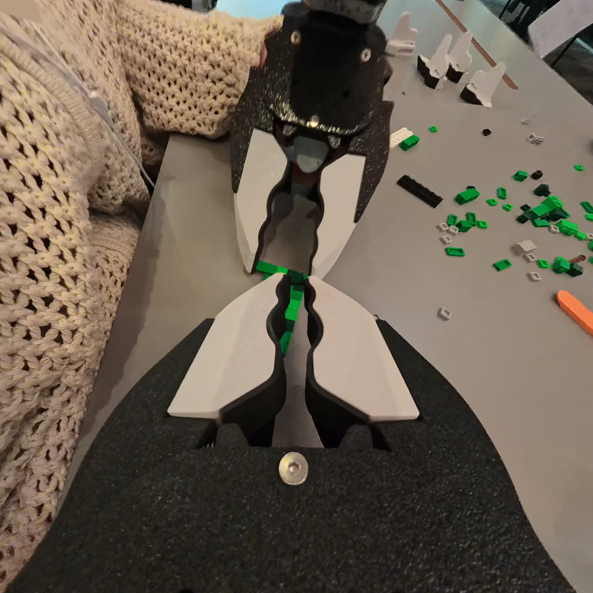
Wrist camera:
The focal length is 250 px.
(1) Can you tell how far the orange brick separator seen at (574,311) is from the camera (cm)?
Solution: 20.9
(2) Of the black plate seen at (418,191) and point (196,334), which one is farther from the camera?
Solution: black plate seen at (418,191)
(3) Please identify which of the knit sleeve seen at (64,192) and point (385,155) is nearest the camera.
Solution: knit sleeve seen at (64,192)
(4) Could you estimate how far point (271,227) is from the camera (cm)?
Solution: 21.6
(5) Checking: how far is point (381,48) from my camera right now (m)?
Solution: 0.140
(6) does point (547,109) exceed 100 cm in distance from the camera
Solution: Nope
